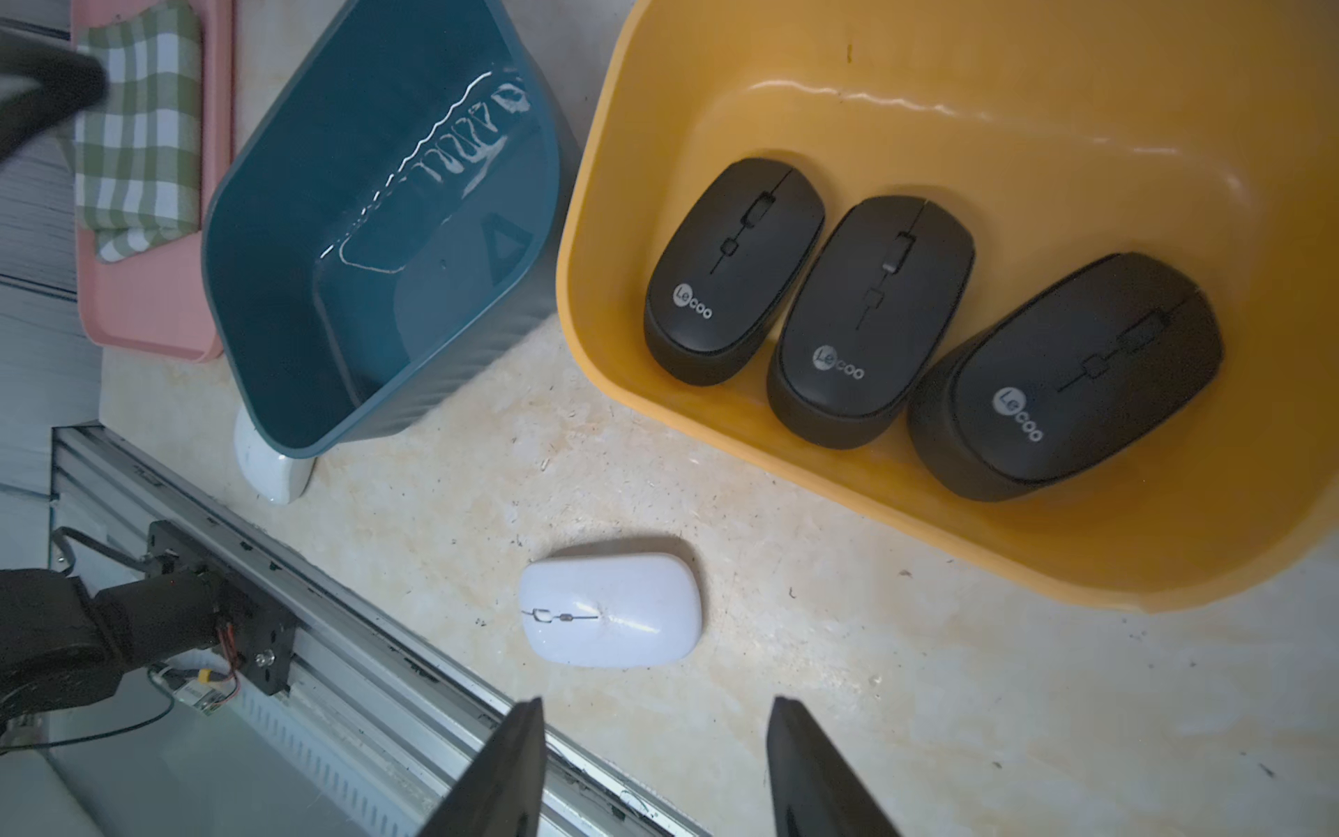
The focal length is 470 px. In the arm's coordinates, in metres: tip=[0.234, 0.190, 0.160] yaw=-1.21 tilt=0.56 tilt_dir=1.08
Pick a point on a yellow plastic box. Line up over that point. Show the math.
Yellow plastic box: at (1099, 129)
Going straight down, the gripper lands at: (777, 531)
Gap right in the picture ~ 0.114 m
Gap up in the picture ~ 0.152 m
Picture right, in the arm's axes = (cos(yaw), sin(yaw)) = (cos(-1.21), sin(-1.21)) = (0.353, -0.936)
Picture up, in the arm's axes = (-sin(yaw), cos(yaw)) = (0.936, 0.353)
Move = gap right * picture right + gap up * picture up = 0.114 * (0.353, -0.936) + 0.152 * (0.936, 0.353) = (0.183, -0.053) m
Goal = tip + move = (0.234, 0.190) + (0.183, -0.053) = (0.417, 0.137) m
Length of the move = sqrt(0.183**2 + (-0.053)**2) = 0.191 m
Lined up before moving (within 0.02 m)? 0.191 >= 0.02, so no
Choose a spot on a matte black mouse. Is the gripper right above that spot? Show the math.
Matte black mouse: at (732, 259)
Going straight down, the gripper lands at: (777, 531)
Gap right in the picture ~ -0.016 m
Gap up in the picture ~ 0.115 m
Picture right, in the arm's axes = (cos(yaw), sin(yaw)) = (cos(-1.21), sin(-1.21)) = (0.353, -0.936)
Picture up, in the arm's axes = (-sin(yaw), cos(yaw)) = (0.936, 0.353)
Move = gap right * picture right + gap up * picture up = -0.016 * (0.353, -0.936) + 0.115 * (0.936, 0.353) = (0.102, 0.056) m
Goal = tip + move = (0.234, 0.190) + (0.102, 0.056) = (0.336, 0.246) m
Length of the move = sqrt(0.102**2 + 0.056**2) = 0.116 m
Lined up (within 0.02 m)? 0.116 >= 0.02, so no
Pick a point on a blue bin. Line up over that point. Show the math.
Blue bin: at (383, 228)
Going straight down, the gripper lands at: (777, 531)
Gap right in the picture ~ -0.257 m
Gap up in the picture ~ 0.165 m
Picture right, in the arm's axes = (cos(yaw), sin(yaw)) = (cos(-1.21), sin(-1.21)) = (0.353, -0.936)
Picture up, in the arm's axes = (-sin(yaw), cos(yaw)) = (0.936, 0.353)
Move = gap right * picture right + gap up * picture up = -0.257 * (0.353, -0.936) + 0.165 * (0.936, 0.353) = (0.064, 0.299) m
Goal = tip + move = (0.234, 0.190) + (0.064, 0.299) = (0.298, 0.489) m
Length of the move = sqrt(0.064**2 + 0.299**2) = 0.306 m
Lined up before moving (within 0.02 m)? 0.306 >= 0.02, so no
